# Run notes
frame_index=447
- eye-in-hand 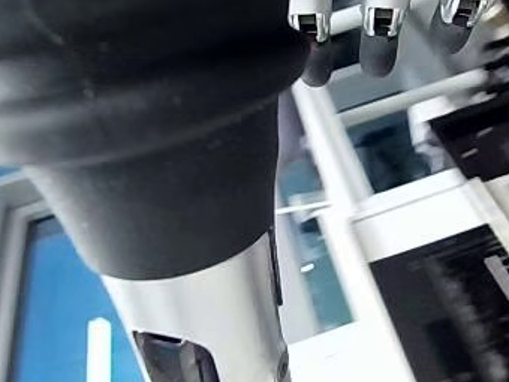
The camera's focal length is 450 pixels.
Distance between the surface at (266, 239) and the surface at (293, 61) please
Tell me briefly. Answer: Straight line: 0.029 meters.
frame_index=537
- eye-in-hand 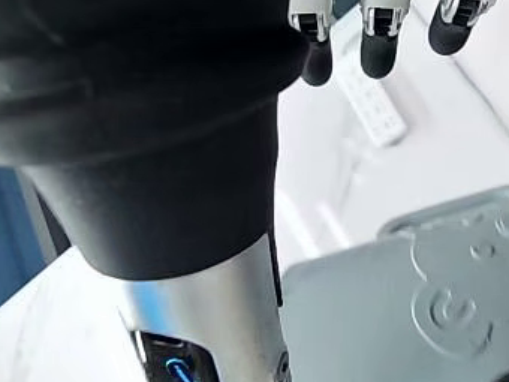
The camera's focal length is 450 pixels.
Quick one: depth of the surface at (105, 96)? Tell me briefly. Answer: Its depth is about 0.054 meters.
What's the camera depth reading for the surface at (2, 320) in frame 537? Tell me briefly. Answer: Approximately 0.985 meters.
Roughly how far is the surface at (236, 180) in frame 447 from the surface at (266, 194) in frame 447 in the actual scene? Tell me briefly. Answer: It comes to 0.007 meters.
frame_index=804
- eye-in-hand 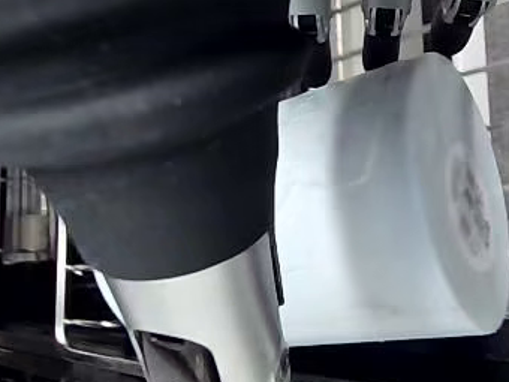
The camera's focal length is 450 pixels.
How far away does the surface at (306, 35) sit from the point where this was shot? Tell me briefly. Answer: 0.064 meters from the camera.
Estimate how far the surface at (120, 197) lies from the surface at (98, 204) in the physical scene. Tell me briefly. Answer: I'd say 0.003 meters.
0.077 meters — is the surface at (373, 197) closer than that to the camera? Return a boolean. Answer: False
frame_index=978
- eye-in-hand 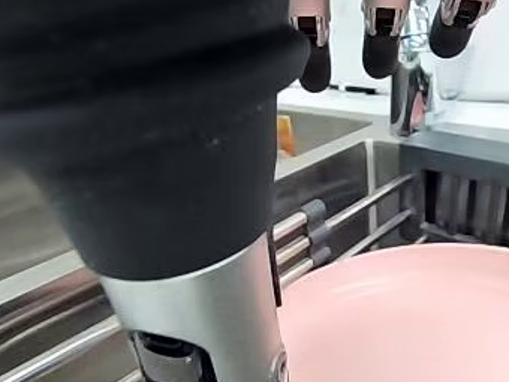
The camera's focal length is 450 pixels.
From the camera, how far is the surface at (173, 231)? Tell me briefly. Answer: Approximately 0.063 meters.
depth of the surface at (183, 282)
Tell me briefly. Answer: Somewhere near 0.066 meters.
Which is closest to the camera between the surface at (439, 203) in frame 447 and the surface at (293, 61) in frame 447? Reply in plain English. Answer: The surface at (293, 61) in frame 447, by the look of it.
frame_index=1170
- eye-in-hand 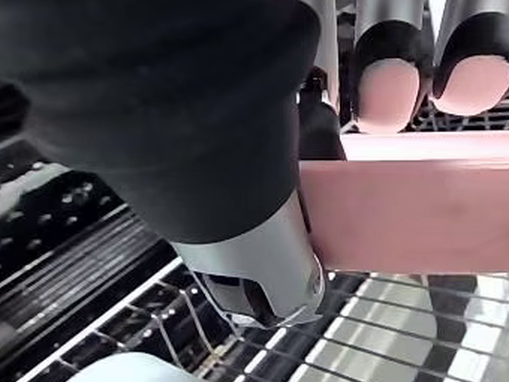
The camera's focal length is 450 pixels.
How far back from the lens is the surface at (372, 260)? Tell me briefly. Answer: About 0.101 meters from the camera.
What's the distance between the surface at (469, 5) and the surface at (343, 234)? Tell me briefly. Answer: Just about 0.071 meters.
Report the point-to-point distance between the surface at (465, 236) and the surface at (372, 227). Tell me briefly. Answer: Best guess: 0.020 meters.
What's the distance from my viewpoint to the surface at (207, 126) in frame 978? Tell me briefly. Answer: It's 0.056 meters away.
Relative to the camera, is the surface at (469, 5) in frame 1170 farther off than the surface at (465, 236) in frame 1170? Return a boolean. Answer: True
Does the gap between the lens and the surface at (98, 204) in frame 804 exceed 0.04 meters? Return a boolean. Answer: True
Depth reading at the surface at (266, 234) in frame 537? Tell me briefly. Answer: Its depth is about 0.070 meters.
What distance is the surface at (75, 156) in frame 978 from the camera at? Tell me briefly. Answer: Approximately 0.055 meters.
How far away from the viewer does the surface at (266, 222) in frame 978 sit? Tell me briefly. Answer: Roughly 0.070 meters from the viewpoint.
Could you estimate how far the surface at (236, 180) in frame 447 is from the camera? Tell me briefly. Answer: About 0.068 meters.
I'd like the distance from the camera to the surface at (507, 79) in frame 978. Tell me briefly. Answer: Depth: 0.401 meters.
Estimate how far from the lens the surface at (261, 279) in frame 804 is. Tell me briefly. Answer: Estimated at 0.074 meters.
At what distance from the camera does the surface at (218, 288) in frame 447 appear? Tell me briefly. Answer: About 0.071 meters from the camera.
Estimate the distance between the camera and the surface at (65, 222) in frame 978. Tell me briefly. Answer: Approximately 0.066 meters.
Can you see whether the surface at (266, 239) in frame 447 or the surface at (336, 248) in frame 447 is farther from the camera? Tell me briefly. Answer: The farther one is the surface at (336, 248) in frame 447.
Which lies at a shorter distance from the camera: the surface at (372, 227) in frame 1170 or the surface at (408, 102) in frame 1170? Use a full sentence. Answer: The surface at (372, 227) in frame 1170 is closer to the camera.
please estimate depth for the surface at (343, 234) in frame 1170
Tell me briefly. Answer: Roughly 0.099 meters.
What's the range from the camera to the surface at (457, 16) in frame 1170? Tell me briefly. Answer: Looks like 0.119 meters.
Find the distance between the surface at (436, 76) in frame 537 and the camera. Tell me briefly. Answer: Its depth is about 0.864 meters.
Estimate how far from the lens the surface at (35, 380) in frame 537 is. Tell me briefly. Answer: That's 0.901 meters.
